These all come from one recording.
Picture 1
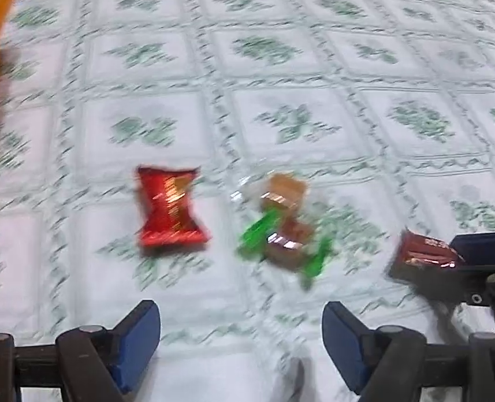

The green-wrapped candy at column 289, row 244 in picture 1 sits 21 cm from the camera.
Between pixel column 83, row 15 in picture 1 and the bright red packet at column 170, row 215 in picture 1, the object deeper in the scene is pixel column 83, row 15 in picture 1.
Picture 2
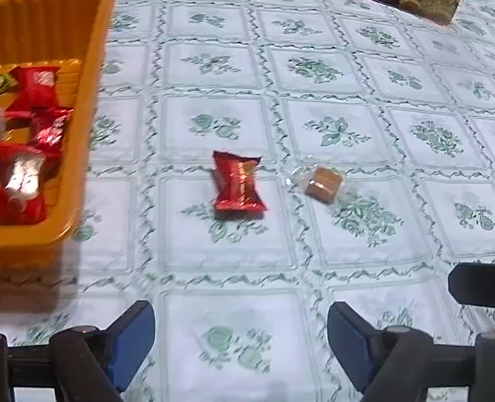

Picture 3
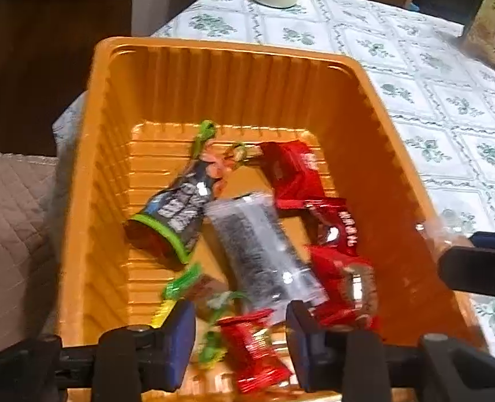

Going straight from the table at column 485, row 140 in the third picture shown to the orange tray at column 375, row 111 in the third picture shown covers 22 cm.
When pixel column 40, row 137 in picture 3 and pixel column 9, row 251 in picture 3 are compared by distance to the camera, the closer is pixel column 9, row 251 in picture 3.
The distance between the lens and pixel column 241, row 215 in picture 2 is 28 cm.
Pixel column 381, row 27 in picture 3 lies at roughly 54 cm from the camera.
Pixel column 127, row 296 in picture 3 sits 25 cm from the camera.
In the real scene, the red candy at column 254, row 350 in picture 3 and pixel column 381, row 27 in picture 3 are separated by 49 cm, point to point.
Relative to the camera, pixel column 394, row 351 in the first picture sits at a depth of 9 cm.
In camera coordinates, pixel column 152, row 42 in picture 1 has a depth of 32 cm.
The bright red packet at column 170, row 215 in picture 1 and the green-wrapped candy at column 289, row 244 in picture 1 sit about 6 cm from each other.
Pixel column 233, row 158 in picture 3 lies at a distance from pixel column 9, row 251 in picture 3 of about 45 cm.
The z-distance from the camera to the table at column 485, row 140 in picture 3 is 43 cm.
